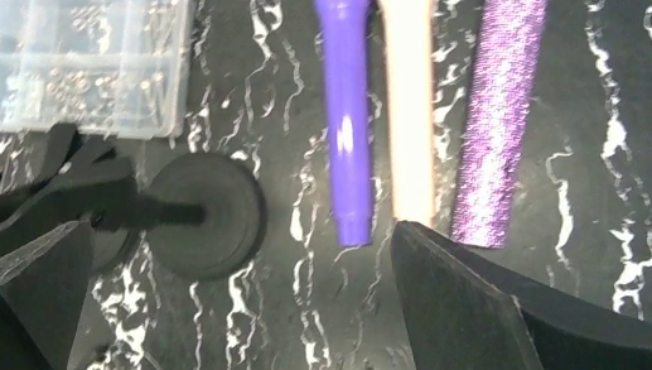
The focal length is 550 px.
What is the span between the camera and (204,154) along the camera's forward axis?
45.7cm

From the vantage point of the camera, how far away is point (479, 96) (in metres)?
0.411

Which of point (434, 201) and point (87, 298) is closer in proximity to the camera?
point (434, 201)

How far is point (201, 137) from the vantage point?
18.50 inches

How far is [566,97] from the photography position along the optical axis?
0.431m

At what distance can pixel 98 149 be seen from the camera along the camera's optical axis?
0.855 feet

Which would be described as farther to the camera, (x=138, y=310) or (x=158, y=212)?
(x=138, y=310)

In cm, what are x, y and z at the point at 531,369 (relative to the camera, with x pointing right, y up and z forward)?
(2.8, -2.6, 8.2)

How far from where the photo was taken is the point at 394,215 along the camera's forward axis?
0.427 m

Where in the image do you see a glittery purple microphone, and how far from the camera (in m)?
(500, 142), 0.400 m

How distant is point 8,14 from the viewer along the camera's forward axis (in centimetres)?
46.2

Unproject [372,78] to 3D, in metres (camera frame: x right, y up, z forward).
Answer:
(0.037, 0.087, 0.453)

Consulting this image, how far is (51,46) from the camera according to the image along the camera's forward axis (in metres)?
0.464

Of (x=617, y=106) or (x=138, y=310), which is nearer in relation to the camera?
(x=617, y=106)

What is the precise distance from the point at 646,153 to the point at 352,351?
10.12 inches

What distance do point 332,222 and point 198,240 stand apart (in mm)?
111

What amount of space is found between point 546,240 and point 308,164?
0.186m

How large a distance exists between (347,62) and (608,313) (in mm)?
353
